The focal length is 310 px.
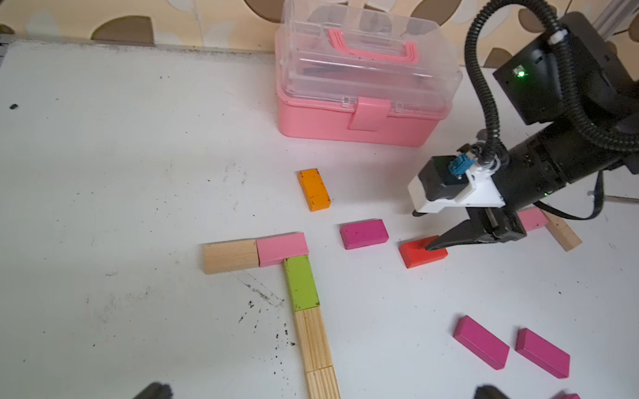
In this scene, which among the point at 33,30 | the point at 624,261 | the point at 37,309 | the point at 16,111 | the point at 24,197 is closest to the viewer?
the point at 37,309

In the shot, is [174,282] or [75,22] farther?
[75,22]

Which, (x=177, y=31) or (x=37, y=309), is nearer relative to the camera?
(x=37, y=309)

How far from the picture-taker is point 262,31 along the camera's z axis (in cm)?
59.0

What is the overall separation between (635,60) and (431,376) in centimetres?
82.1

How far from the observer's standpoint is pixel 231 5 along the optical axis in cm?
54.9

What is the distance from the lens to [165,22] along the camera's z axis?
0.547 m

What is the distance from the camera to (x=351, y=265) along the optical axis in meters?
0.385

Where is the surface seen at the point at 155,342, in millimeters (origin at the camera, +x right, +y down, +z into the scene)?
(-163, 134, 300)

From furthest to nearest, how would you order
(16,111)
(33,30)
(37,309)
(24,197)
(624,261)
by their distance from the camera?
(33,30)
(624,261)
(16,111)
(24,197)
(37,309)

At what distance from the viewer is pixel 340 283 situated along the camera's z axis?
1.209 ft

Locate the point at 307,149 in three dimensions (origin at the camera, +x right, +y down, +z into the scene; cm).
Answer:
(-1.7, -6.9, 47.8)

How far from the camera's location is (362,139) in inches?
19.57

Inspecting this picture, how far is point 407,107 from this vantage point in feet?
1.488

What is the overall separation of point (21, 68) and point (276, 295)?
1.566 feet

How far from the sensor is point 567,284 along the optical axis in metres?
0.432

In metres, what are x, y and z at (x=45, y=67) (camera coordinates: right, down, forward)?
(-0.396, -0.178, 0.469)

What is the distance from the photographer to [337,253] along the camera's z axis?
391 millimetres

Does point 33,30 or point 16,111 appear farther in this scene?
point 33,30

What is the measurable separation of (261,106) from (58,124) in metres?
0.271

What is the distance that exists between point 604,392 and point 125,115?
0.711 metres

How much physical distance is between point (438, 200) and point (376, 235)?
0.377ft

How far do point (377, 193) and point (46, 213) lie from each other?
1.335ft
